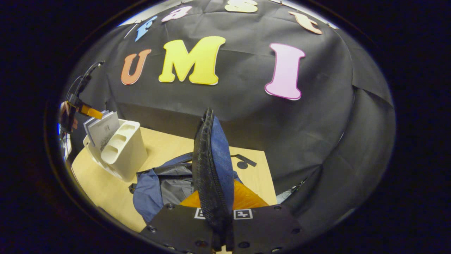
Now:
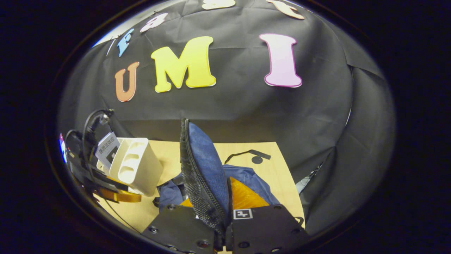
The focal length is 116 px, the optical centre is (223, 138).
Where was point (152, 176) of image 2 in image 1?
[135, 162]
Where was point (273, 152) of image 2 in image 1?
[259, 160]
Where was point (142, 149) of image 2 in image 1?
[131, 133]
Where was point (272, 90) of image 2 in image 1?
[270, 99]
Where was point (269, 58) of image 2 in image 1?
[273, 67]
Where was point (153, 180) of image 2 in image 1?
[135, 166]
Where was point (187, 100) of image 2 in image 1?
[186, 94]
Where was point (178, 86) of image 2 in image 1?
[181, 79]
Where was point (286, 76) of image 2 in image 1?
[287, 88]
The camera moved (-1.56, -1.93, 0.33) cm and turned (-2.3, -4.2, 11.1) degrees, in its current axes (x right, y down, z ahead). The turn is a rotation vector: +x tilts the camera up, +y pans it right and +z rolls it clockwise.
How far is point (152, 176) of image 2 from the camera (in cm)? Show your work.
Match in image 1: (135, 162)
Lens distortion: too large to triangulate
Depth by eye ≈ 39.7 cm
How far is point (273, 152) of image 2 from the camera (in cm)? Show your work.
Match in image 1: (259, 160)
Lens distortion: small
With the camera's turn undone = (259, 160) rotated by (2.3, 4.2, -11.1) degrees = (272, 147)
Shift in y = 147 - 152 = -5 px, too small to triangulate
Depth by eye ≈ 59.9 cm
